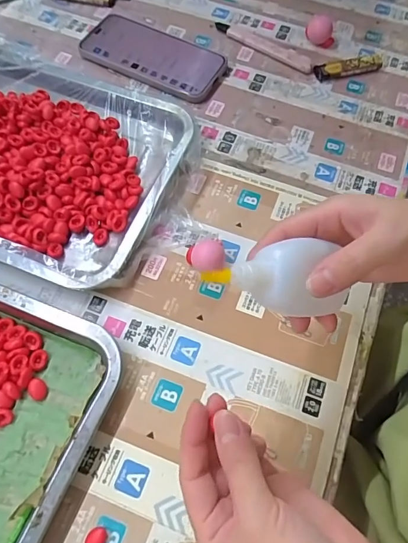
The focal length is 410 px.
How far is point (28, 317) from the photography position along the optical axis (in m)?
0.33

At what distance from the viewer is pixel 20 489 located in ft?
0.98

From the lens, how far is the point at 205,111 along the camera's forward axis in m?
0.44

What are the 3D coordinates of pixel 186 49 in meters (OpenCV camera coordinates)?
(-0.020, -0.260, 0.468)

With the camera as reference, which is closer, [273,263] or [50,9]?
[273,263]

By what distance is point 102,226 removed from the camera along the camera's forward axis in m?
0.37

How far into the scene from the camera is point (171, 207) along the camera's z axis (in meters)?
0.38

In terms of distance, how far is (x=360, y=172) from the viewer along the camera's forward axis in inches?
15.85

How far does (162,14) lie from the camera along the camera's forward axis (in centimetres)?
50.9

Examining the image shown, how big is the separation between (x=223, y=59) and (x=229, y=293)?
0.927 feet

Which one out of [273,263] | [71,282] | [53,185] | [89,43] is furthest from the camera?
[89,43]

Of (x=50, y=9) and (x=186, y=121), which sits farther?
(x=50, y=9)

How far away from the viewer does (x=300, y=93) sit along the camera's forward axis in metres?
0.45

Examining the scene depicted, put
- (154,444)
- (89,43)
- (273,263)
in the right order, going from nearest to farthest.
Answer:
(273,263) < (154,444) < (89,43)

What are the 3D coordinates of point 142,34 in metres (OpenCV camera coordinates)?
(-0.073, -0.283, 0.480)

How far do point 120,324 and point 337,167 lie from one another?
260 mm

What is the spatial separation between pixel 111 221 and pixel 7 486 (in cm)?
21.2

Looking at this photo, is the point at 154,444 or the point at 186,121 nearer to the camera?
the point at 154,444

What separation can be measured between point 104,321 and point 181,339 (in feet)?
0.22

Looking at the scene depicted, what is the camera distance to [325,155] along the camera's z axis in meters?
0.41

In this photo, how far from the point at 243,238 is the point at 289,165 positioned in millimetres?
100

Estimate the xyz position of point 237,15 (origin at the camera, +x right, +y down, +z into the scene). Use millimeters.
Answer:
(44, -330, 510)

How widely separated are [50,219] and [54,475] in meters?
0.21
